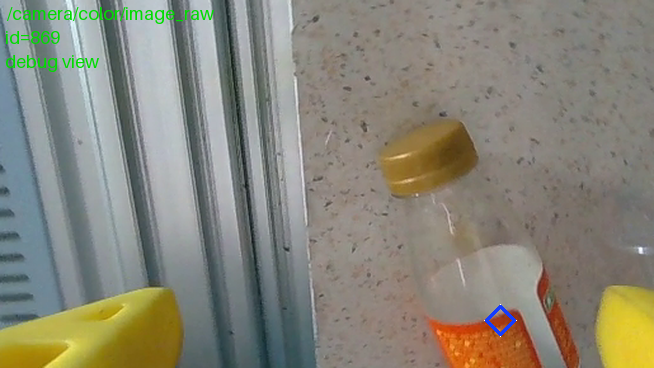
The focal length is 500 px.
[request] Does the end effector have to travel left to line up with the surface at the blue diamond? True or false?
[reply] False.
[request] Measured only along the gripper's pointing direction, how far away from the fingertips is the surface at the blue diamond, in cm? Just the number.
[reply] 7.5
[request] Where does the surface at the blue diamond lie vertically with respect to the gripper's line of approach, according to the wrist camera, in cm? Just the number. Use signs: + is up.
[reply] -8.4
